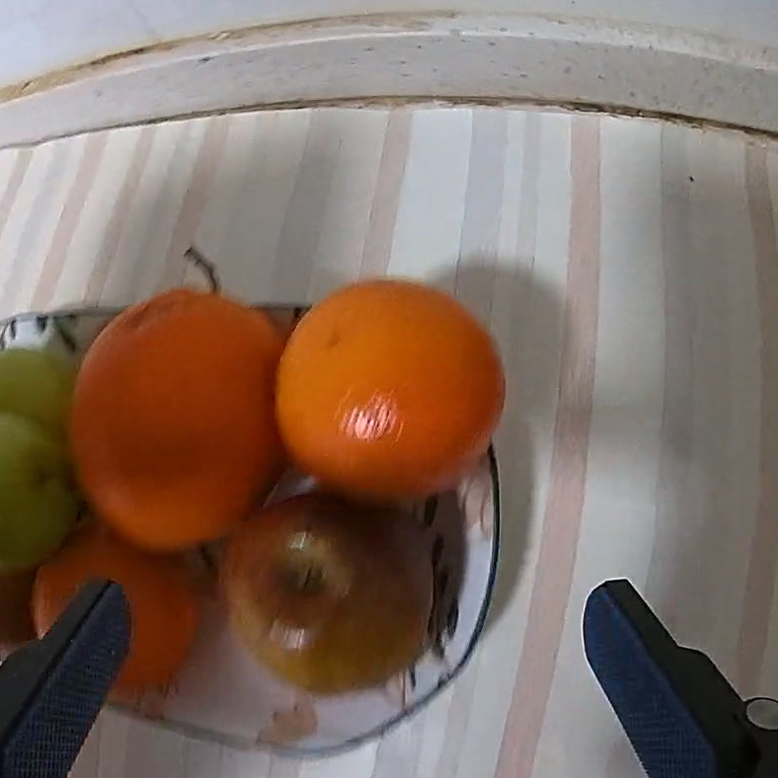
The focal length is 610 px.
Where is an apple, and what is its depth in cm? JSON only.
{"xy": [331, 587], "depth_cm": 15.5}
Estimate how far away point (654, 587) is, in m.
0.192
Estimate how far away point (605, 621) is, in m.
0.101
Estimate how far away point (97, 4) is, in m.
0.219
